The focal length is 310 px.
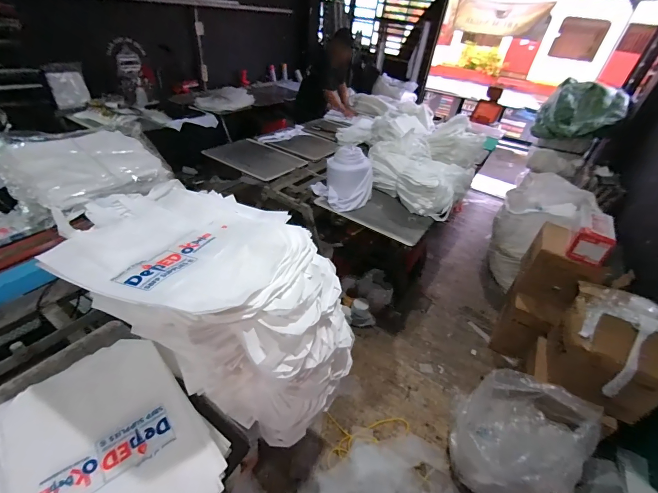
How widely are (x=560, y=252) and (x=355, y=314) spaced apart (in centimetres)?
118.6

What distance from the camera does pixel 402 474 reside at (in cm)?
136.7

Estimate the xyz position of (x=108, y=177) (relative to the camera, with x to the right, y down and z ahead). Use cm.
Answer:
(-83.9, -26.3, 118.0)

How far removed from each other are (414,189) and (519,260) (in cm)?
112.5

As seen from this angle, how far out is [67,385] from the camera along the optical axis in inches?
27.24

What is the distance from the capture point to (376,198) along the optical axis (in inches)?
67.57

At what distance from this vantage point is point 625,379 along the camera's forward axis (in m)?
1.209

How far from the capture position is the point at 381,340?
6.507 ft

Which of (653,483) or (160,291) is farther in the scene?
(653,483)

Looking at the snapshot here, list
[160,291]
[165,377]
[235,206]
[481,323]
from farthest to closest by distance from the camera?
1. [481,323]
2. [235,206]
3. [165,377]
4. [160,291]

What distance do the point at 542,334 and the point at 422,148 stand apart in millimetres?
1206

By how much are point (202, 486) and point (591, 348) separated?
1.494 metres

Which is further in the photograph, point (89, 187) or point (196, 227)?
point (89, 187)

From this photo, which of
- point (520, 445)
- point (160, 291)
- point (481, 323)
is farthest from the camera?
point (481, 323)

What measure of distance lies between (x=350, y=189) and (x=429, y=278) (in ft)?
4.270

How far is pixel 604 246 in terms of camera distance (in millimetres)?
1549

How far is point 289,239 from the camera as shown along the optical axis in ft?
2.253

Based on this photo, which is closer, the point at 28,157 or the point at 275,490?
the point at 28,157

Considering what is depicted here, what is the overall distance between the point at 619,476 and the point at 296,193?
203.4 centimetres

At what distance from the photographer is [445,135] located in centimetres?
188.8

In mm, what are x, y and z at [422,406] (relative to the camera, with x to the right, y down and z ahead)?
(492, 846, 1639)

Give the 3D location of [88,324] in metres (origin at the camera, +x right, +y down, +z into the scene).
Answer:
(-0.725, 0.236, 0.937)

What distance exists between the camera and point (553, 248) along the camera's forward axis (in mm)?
1701
